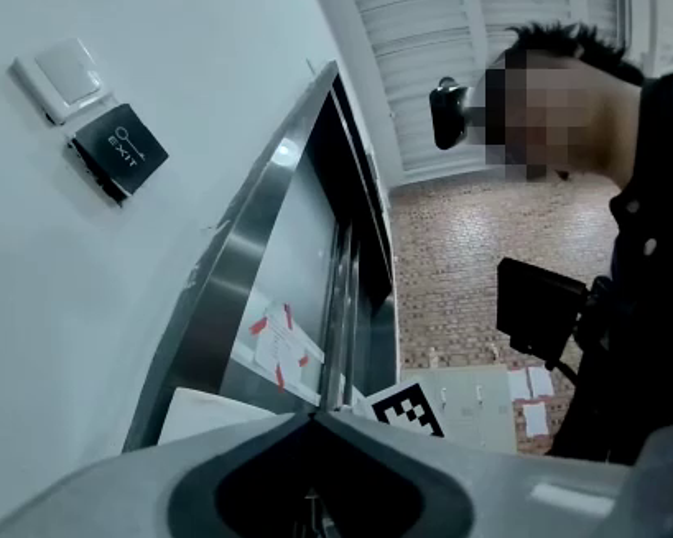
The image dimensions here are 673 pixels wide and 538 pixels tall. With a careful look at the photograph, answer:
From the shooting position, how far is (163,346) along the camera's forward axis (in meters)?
0.21

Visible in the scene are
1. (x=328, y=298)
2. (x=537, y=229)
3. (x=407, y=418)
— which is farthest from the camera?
(x=537, y=229)

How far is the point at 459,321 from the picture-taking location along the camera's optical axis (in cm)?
256.7

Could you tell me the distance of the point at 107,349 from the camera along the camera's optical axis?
171 millimetres

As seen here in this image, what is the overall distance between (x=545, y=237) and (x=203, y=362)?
4.00 m

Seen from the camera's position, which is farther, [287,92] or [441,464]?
[287,92]

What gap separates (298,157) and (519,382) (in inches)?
103.75

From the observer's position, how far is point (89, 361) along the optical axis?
0.15 metres

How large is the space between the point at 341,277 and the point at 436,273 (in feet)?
6.86

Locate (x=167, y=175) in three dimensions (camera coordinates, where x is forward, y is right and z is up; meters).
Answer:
(0.273, -0.215, 0.127)

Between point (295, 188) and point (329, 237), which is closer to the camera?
point (295, 188)

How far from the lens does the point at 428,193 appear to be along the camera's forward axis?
4198 mm

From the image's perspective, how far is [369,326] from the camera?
2223 millimetres

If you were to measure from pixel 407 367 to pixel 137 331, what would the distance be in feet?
8.51

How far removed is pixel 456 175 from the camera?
432.0 centimetres

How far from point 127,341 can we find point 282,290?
26.85 inches

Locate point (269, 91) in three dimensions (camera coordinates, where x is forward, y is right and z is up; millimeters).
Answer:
(603, -175, 495)

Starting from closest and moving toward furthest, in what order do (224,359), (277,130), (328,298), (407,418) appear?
(407,418), (224,359), (277,130), (328,298)

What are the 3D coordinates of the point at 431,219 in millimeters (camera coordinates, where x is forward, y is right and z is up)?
(3749, 1471, 775)

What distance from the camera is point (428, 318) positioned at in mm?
2724

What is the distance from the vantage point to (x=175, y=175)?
287 millimetres

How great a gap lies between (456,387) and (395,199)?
10.987ft
